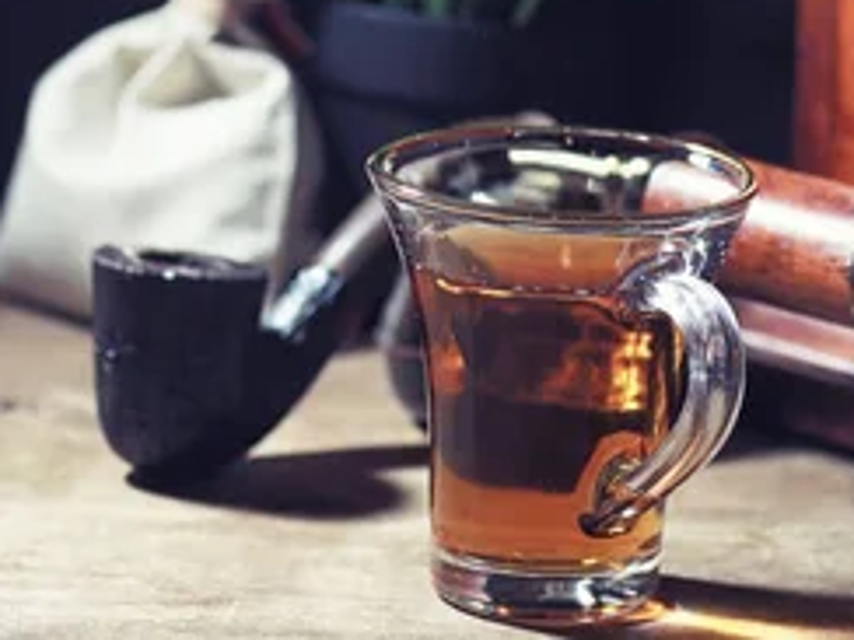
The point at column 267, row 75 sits 47.8 in from the camera.
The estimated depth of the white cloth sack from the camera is 48.2 in.
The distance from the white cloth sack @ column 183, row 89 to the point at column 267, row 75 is 0.9 in.
